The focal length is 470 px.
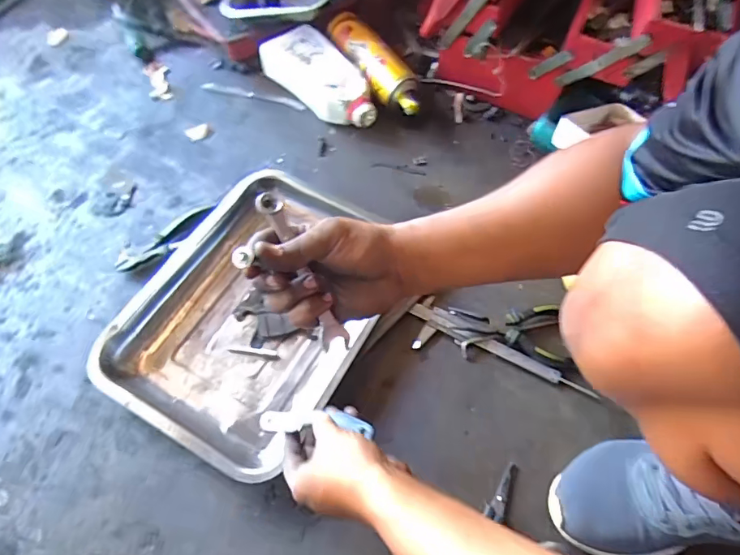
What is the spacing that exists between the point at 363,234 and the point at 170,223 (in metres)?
0.40

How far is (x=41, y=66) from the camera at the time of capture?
818mm

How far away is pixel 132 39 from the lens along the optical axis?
0.82 metres

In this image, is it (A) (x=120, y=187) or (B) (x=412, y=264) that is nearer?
(B) (x=412, y=264)

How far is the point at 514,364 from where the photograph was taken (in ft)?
1.85

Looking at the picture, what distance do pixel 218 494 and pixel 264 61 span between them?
650 mm

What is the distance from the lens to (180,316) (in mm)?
587

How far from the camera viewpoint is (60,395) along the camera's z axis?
543 mm

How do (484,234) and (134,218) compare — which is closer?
(484,234)

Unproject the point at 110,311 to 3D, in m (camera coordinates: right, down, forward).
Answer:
(-0.326, 0.042, 0.593)

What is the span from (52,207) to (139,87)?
0.26 metres

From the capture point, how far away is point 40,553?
0.47 m

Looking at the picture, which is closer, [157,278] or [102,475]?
[102,475]

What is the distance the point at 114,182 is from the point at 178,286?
0.711 feet

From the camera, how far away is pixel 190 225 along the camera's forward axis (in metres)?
0.65

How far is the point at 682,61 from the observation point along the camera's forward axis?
1.881ft

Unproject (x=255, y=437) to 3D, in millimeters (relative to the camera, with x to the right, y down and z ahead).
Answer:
(-126, 176, 519)

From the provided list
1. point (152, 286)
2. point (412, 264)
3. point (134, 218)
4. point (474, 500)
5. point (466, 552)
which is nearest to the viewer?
point (466, 552)

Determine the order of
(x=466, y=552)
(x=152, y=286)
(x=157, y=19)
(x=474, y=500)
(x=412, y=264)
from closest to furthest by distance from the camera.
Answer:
(x=466, y=552), (x=412, y=264), (x=474, y=500), (x=152, y=286), (x=157, y=19)

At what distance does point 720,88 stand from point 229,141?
65.5 centimetres

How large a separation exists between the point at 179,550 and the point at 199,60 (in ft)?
2.49

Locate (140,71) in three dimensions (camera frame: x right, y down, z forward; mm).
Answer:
(-392, -352, 807)

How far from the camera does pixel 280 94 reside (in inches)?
30.73
